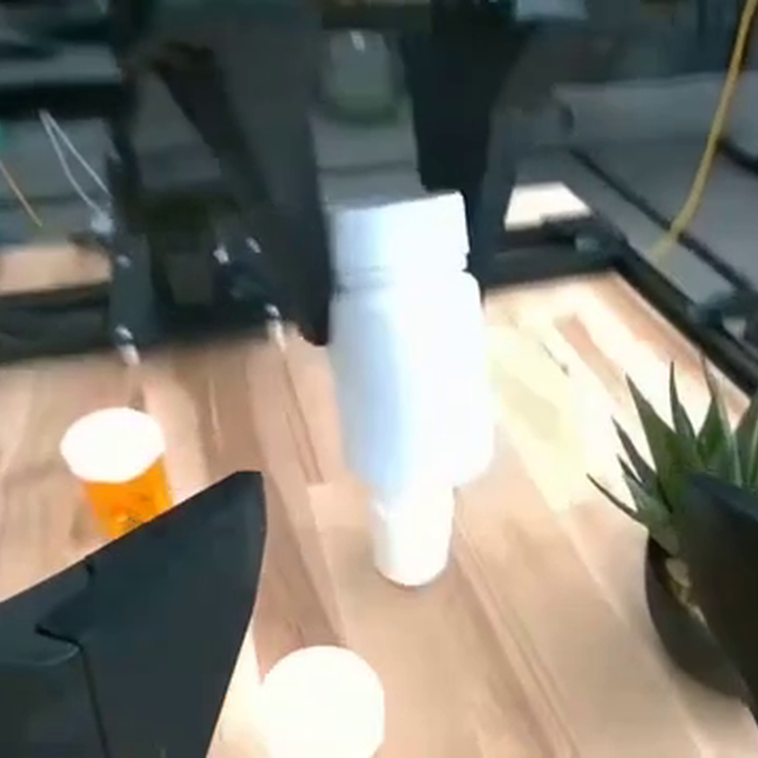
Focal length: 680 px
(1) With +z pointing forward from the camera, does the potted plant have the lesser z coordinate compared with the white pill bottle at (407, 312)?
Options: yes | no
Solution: no
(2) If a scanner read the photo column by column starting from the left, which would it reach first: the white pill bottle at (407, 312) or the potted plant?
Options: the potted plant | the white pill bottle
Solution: the white pill bottle
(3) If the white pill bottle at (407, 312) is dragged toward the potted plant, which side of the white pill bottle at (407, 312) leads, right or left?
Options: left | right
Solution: right
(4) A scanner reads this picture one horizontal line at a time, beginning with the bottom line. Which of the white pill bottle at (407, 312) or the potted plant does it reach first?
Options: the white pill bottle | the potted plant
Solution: the potted plant
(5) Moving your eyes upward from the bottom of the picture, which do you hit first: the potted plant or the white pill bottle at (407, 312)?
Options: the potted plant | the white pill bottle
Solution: the potted plant
